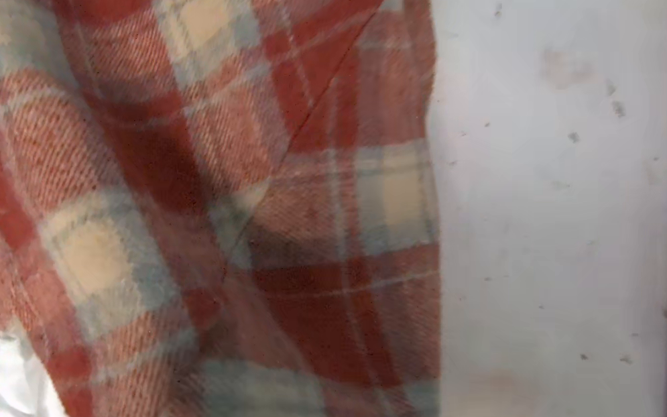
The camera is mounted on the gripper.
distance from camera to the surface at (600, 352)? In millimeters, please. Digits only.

261

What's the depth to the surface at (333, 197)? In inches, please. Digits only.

7.8

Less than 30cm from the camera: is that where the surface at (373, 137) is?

yes

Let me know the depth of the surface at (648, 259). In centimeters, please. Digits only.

27.9

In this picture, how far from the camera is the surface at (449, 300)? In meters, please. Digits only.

0.245

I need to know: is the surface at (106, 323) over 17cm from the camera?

no

